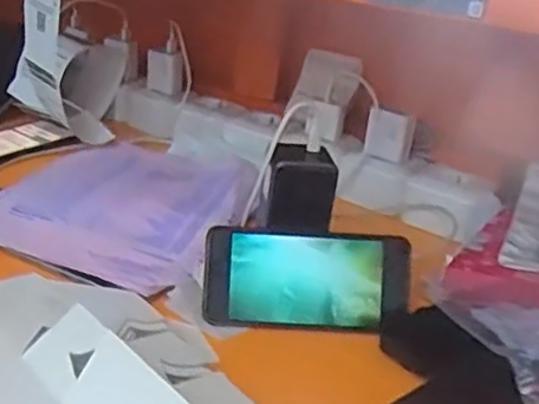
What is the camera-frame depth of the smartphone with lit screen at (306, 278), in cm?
61.7
